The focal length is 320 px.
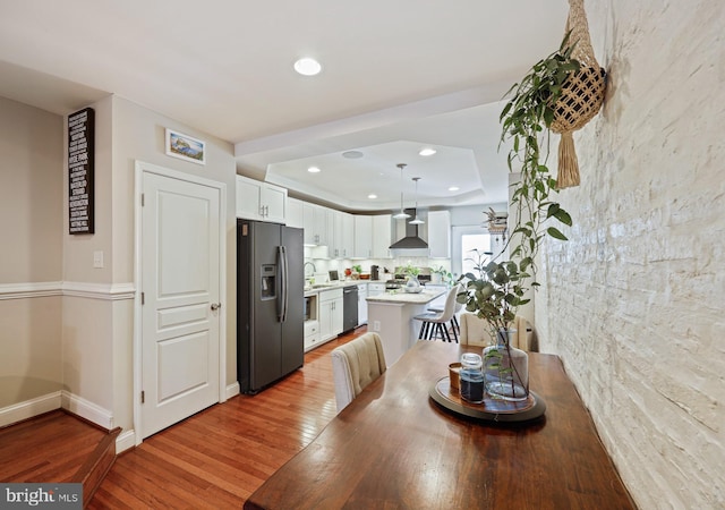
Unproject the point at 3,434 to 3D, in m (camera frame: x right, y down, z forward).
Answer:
(-2.59, 1.30, 2.33)

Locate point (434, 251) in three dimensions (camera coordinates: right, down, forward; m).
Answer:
(1.46, -0.08, 6.54)

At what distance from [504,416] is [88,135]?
3.12m

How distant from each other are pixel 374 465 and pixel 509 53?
6.88 feet

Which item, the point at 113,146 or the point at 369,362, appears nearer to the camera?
the point at 369,362

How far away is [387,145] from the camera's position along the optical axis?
353cm

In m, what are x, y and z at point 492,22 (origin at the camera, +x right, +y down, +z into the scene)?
(0.64, -1.14, 1.59)

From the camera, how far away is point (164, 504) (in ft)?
5.72

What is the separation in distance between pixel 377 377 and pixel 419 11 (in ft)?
5.82

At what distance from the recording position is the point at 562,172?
103 cm

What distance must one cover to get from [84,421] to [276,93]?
9.38 ft

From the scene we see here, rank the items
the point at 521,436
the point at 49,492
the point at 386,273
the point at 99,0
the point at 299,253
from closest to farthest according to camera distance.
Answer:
the point at 521,436 → the point at 99,0 → the point at 49,492 → the point at 299,253 → the point at 386,273

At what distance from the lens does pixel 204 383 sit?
285cm

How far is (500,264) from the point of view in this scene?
44.8 inches

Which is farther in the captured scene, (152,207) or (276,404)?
(276,404)

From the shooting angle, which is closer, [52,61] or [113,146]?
[52,61]

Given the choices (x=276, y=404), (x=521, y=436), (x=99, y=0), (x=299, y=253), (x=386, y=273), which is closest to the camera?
(x=521, y=436)

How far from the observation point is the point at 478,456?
0.89 meters

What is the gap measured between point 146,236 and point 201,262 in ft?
1.63

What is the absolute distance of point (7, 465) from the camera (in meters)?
1.99

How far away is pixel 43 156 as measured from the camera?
264 centimetres

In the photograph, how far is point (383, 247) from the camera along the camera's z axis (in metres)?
6.88

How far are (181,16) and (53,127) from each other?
2046mm
